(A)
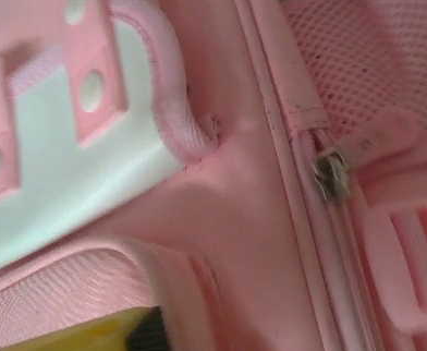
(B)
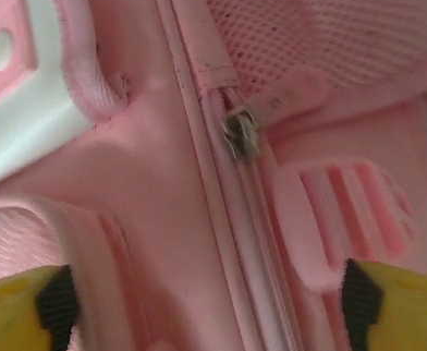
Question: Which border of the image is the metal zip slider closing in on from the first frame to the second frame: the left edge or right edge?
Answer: left edge

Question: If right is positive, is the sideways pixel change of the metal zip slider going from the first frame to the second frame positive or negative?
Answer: negative

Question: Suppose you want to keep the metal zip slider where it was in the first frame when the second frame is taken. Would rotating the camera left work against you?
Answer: no

